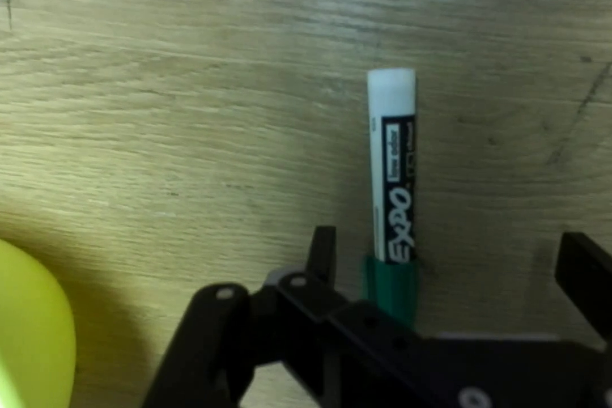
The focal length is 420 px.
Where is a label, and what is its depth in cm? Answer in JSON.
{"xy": [399, 125], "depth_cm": 16.0}
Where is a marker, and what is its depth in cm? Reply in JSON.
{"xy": [391, 81], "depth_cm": 15.8}
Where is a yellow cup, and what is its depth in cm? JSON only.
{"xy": [33, 315], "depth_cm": 15.7}
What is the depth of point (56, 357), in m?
0.160
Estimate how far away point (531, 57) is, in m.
0.162
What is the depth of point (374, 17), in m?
0.162
